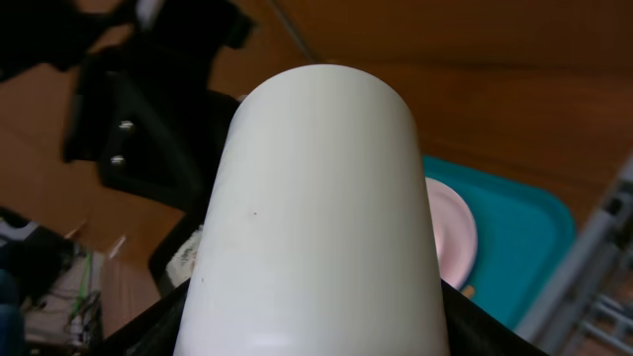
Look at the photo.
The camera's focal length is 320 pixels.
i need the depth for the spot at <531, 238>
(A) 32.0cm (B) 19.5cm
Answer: A
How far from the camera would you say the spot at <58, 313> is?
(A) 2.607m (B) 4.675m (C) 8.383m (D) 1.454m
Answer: A
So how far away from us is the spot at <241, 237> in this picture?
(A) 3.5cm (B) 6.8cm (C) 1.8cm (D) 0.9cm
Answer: B
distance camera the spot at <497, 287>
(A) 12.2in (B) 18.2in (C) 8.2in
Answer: A
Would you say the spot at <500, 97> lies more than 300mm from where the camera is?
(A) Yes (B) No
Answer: A
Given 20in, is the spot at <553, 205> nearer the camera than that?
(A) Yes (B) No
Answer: A
